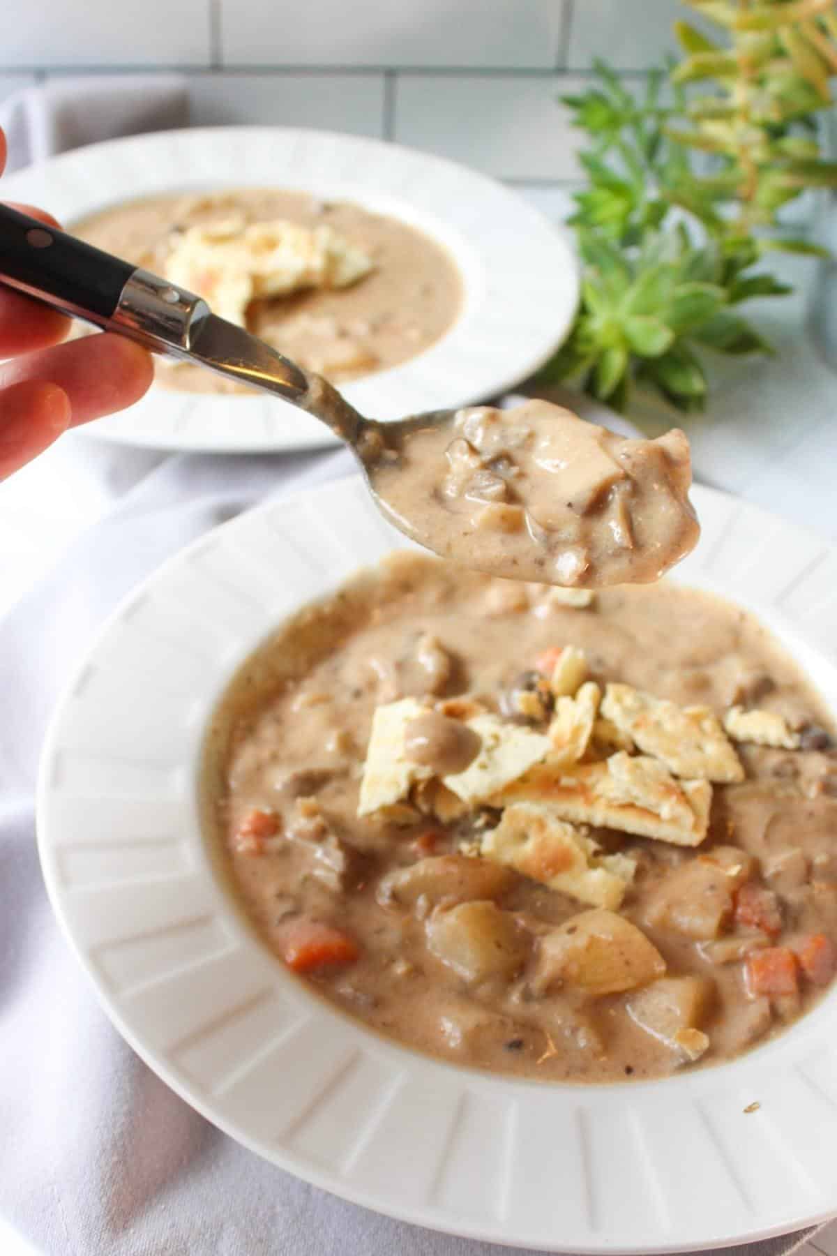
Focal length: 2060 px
Q: Bigger object, the broken saltine cracker seen at x=619, y=797 or the diced carrot seen at x=315, y=946? answer pls
Answer in JSON.
A: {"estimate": "broken saltine cracker"}
Q: The broken saltine cracker seen at x=619, y=797 — depth in inches? Round it. Answer in JSON.
A: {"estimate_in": 18}
Q: What depth does the camera see the chunk of potato seen at x=443, y=880 at in inches? Round it. Answer in JSON.
A: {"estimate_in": 18}
